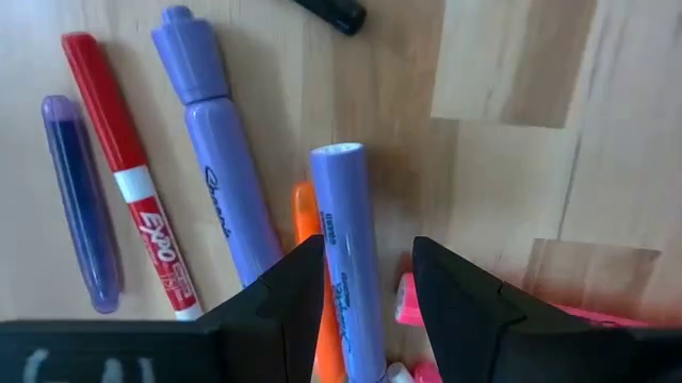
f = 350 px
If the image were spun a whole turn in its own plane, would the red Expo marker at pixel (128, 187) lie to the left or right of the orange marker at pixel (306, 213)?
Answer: left
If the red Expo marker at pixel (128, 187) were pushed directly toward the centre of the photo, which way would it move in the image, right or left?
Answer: right
